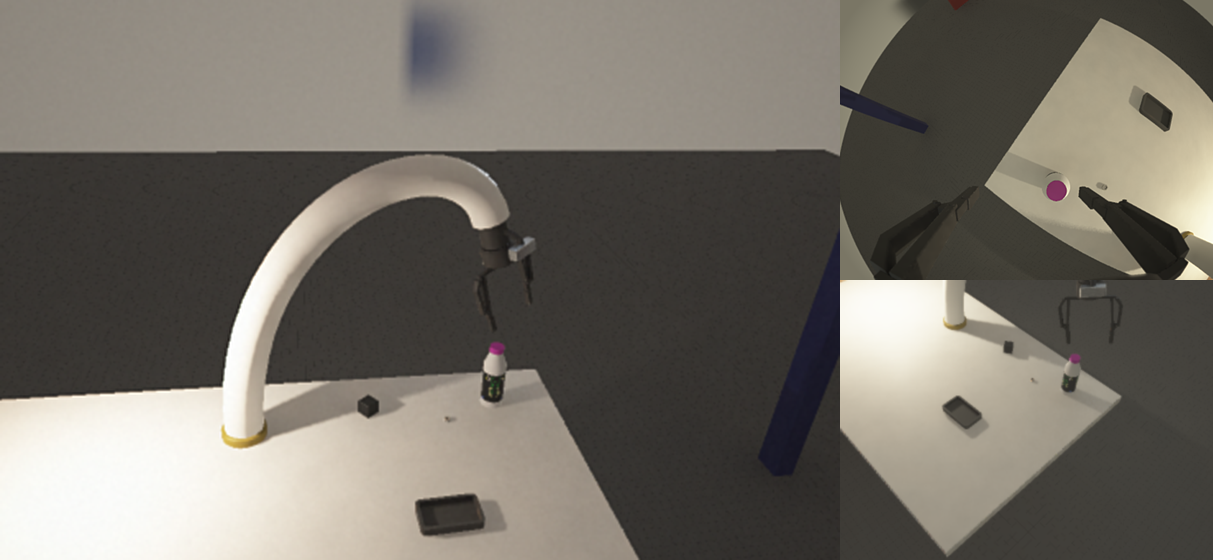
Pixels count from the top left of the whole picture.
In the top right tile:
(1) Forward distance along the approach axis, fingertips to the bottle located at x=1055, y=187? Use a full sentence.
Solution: Depth-wise, along the approach, the bottle located at x=1055, y=187 lies in front of the fingers by 5.7 centimetres.
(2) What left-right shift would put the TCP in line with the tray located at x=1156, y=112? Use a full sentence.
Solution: Measured left/right from the fingertips, the tray located at x=1156, y=112 sits 37.7 centimetres to the right.
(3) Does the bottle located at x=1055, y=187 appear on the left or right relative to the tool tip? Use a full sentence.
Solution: Relative to the gripper, the bottle located at x=1055, y=187 is on the right.
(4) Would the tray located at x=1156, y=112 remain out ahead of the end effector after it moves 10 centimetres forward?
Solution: yes
